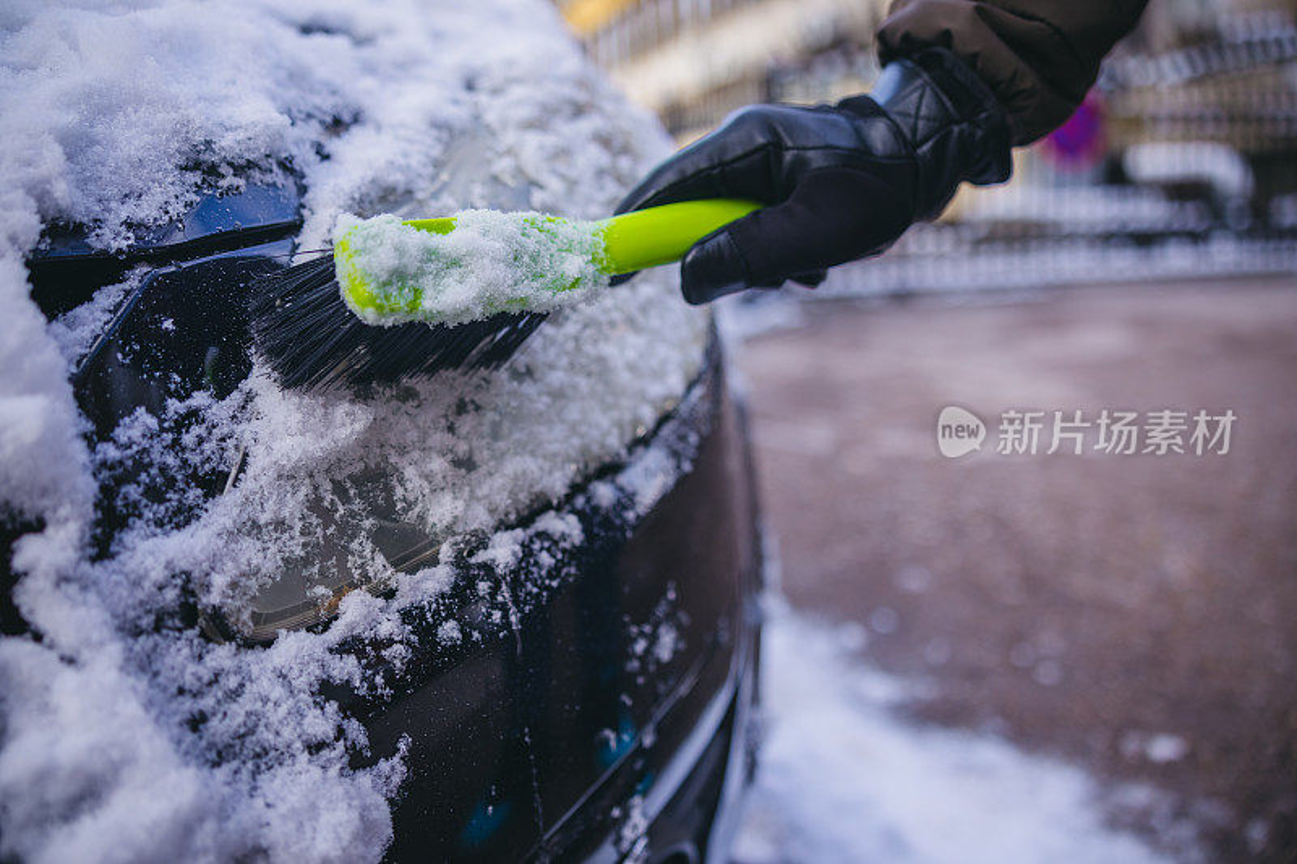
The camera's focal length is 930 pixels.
Q: So how far away from us is the black bristle located at (x=359, y=346) in this picture?
A: 52.5 centimetres
Q: From this vantage point, how far off is the snow brush?
A: 51.9 centimetres
Q: What depth would a depth sensor at the camera report for the surface at (x=373, y=443)?
A: 51.9 centimetres
Q: In three-dimensional space, how far apart are the snow brush located at (x=456, y=286) and the black bristle located at (x=359, y=346)?
A: 6.5 centimetres
Q: In this picture, how far from the camera is the surface at (x=232, y=279)?
A: 50.1 centimetres
